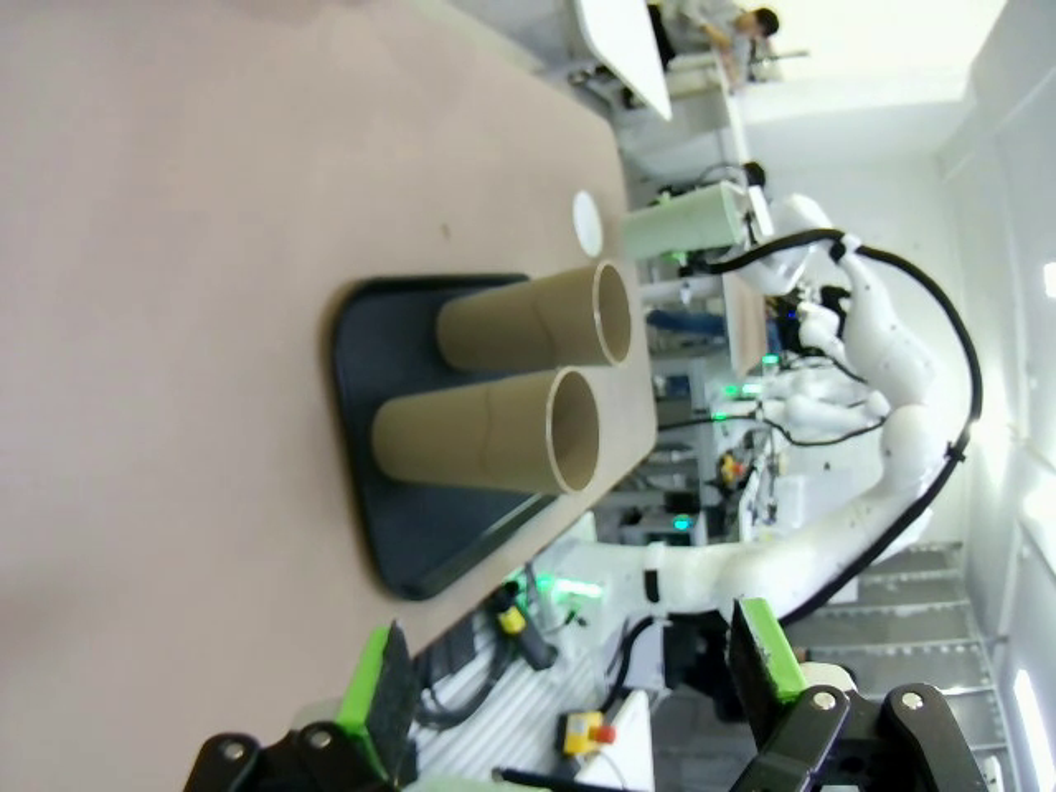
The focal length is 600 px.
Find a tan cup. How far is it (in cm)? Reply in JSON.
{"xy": [522, 433], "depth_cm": 37.0}
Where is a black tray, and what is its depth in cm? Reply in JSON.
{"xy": [431, 535], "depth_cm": 50.6}
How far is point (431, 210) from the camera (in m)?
0.534
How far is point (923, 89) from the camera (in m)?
2.843
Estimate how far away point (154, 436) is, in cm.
29.4
